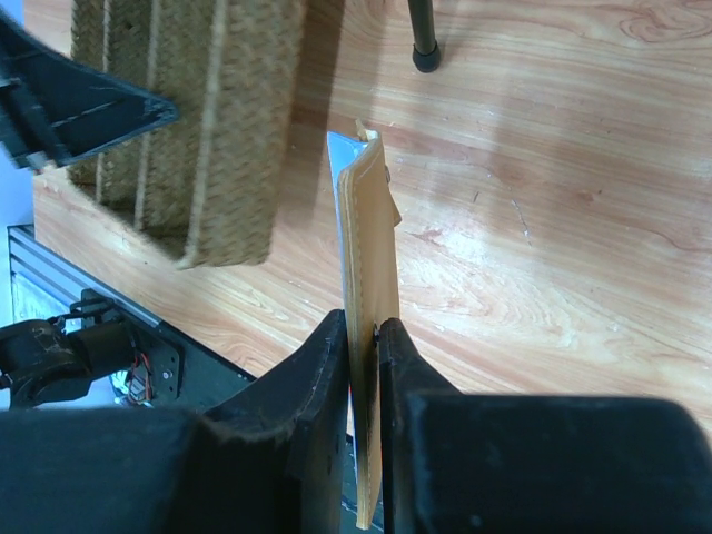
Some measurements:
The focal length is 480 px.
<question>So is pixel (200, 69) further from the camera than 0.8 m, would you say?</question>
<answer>no</answer>
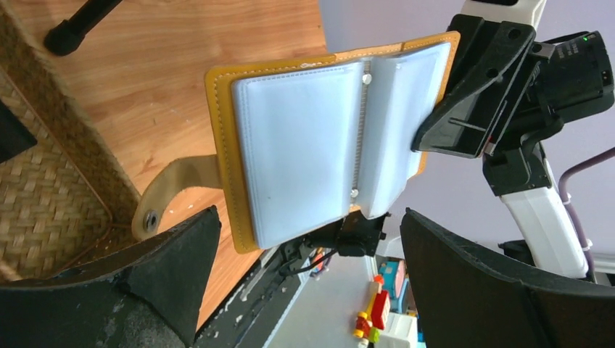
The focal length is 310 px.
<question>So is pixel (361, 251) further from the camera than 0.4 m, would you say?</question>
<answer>yes</answer>
